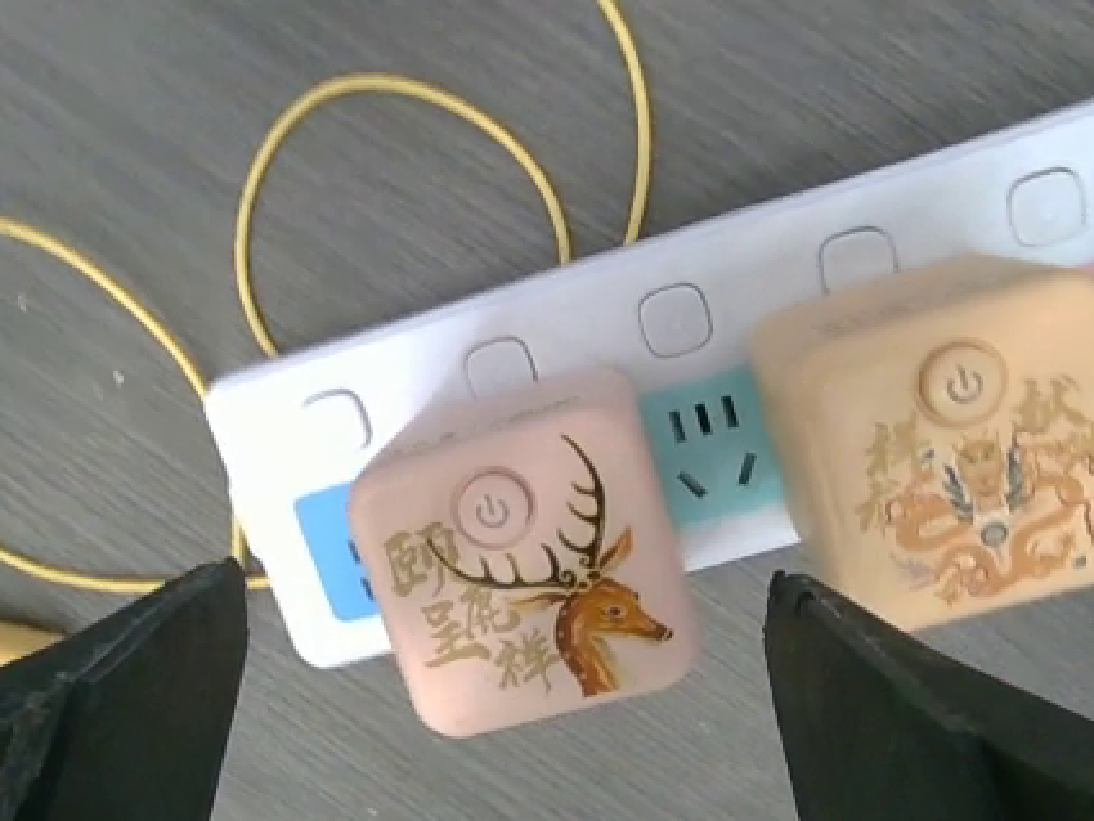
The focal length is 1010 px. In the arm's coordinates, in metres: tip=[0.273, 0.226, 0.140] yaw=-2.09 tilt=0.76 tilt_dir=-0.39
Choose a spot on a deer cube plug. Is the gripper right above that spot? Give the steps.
Deer cube plug: pixel (510, 546)
Going straight down, the gripper lands at: (525, 549)
Error right in the image: about -0.003 m
Error up in the image: about 0.001 m
Image right, in the arm's axes = (cos(yaw), sin(yaw)) = (cos(-2.09), sin(-2.09)) = (-0.496, -0.868)
Image up, in the arm's axes = (-sin(yaw), cos(yaw)) = (0.868, -0.496)
Move = error right * image right + error up * image up = -0.003 * (-0.496, -0.868) + 0.001 * (0.868, -0.496) = (0.002, 0.002) m
Target = tip + move = (0.273, 0.226) + (0.002, 0.002) = (0.275, 0.228) m
Distance to move = sqrt(0.002^2 + 0.002^2) = 0.003 m
Lined up (within 0.02 m)? 0.003 < 0.02, so yes
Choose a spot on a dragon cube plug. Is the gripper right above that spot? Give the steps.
Dragon cube plug: pixel (956, 436)
Going straight down, the gripper lands at: (525, 549)
Error right in the image: about 0.074 m
Error up in the image: about 0.022 m
Image right, in the arm's axes = (cos(yaw), sin(yaw)) = (cos(-2.09), sin(-2.09)) = (-0.496, -0.868)
Image up, in the arm's axes = (-sin(yaw), cos(yaw)) = (0.868, -0.496)
Move = error right * image right + error up * image up = 0.074 * (-0.496, -0.868) + 0.022 * (0.868, -0.496) = (-0.018, -0.075) m
Target = tip + move = (0.273, 0.226) + (-0.018, -0.075) = (0.255, 0.151) m
Distance to move = sqrt((-0.018)^2 + (-0.075)^2) = 0.077 m
Lined up (within 0.02 m)? 0.077 >= 0.02, so no
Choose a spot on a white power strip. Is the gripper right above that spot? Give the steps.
White power strip: pixel (567, 333)
Going straight down, the gripper lands at: (525, 549)
Error right in the image: about 0.003 m
Error up in the image: about 0.040 m
Image right, in the arm's axes = (cos(yaw), sin(yaw)) = (cos(-2.09), sin(-2.09)) = (-0.496, -0.868)
Image up, in the arm's axes = (-sin(yaw), cos(yaw)) = (0.868, -0.496)
Move = error right * image right + error up * image up = 0.003 * (-0.496, -0.868) + 0.040 * (0.868, -0.496) = (0.033, -0.022) m
Target = tip + move = (0.273, 0.226) + (0.033, -0.022) = (0.306, 0.204) m
Distance to move = sqrt(0.033^2 + (-0.022)^2) = 0.040 m
Lined up (within 0.02 m)? 0.040 >= 0.02, so no
